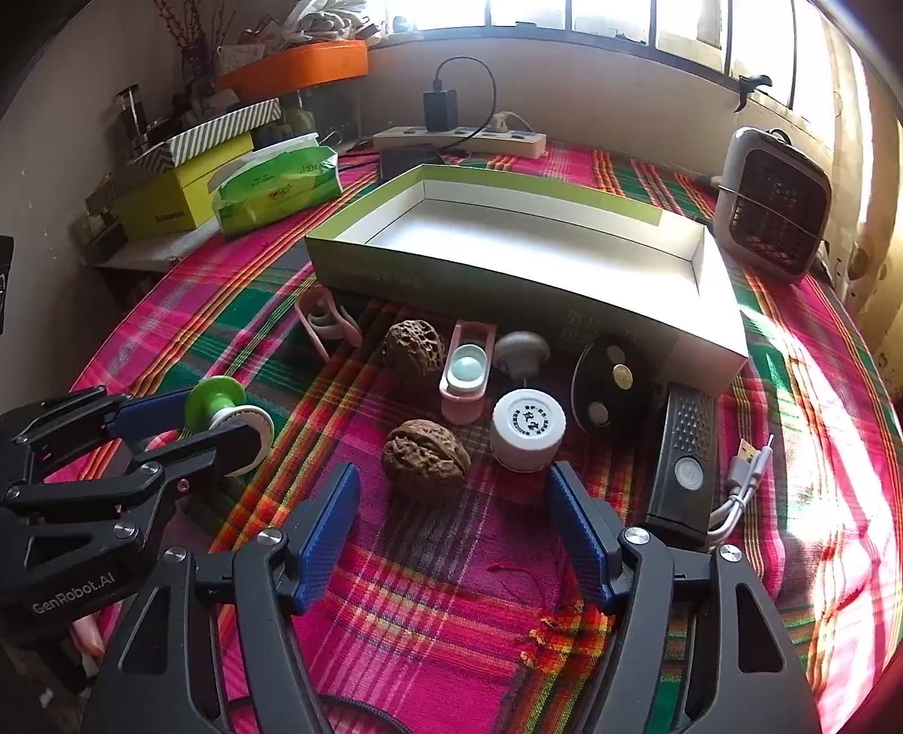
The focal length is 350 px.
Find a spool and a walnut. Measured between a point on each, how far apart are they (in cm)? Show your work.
Spool: at (228, 414), depth ≈ 11.4 cm
Walnut: at (426, 457), depth ≈ 10.8 cm
Offset across the image ≈ 7.8 cm
Depth offset = 11.4 − 10.8 = 0.6 cm
Straight-line distance = √(offset across the image² + depth offset²) = √(7.8² + 0.6²) = 7.8 cm
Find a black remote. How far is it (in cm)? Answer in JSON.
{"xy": [682, 457], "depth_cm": 10.3}
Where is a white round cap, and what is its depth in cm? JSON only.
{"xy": [527, 428], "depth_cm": 11.8}
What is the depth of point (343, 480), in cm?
10.2
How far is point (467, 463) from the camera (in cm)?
11.6
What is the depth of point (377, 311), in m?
0.19
